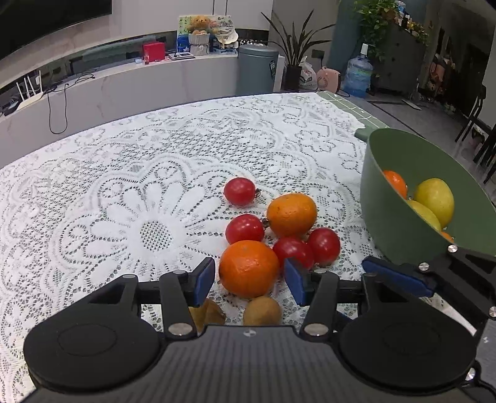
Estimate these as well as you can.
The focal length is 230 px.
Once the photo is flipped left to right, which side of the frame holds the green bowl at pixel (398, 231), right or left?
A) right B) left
B)

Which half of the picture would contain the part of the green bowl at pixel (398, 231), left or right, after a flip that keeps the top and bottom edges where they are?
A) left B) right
A)

